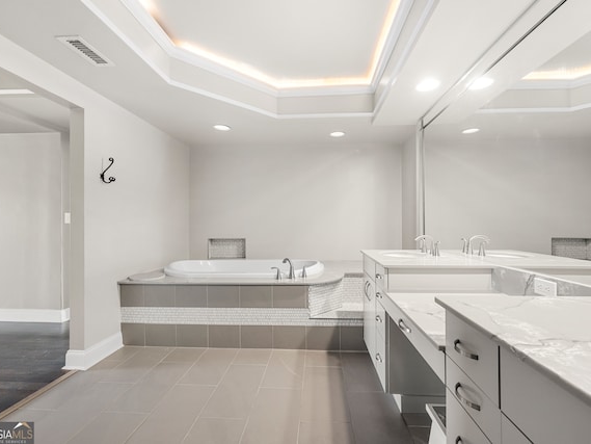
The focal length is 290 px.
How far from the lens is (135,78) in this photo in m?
2.16

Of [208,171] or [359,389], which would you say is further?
[208,171]

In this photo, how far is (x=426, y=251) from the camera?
261cm

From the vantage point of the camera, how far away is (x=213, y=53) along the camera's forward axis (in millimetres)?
2389

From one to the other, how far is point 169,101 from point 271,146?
168cm

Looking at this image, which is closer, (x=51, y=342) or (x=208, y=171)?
(x=51, y=342)

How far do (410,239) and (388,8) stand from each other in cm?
240

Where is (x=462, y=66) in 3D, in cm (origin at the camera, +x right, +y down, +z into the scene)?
(110, -102, 189)

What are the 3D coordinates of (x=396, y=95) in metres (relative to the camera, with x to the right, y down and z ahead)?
(0.82, -1.02, 2.34)

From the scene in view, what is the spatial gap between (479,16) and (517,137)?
66cm

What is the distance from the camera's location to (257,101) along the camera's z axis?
2.80m

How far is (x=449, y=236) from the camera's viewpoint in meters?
2.32

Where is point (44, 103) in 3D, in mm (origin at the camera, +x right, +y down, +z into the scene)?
(-2249, -1061, 2650)

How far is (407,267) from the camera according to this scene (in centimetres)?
178

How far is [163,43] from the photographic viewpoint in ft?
6.98

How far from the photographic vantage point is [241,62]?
2526 millimetres

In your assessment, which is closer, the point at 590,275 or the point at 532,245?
the point at 590,275

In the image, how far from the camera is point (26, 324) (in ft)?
10.7

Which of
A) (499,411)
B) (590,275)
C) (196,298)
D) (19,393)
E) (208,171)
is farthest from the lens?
(208,171)

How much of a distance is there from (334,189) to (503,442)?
3.52 meters

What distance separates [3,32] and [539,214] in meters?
3.06

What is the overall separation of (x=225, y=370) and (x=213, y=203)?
96.2 inches

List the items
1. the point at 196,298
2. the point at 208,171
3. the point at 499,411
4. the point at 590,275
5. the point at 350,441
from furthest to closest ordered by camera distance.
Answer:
the point at 208,171
the point at 196,298
the point at 350,441
the point at 590,275
the point at 499,411
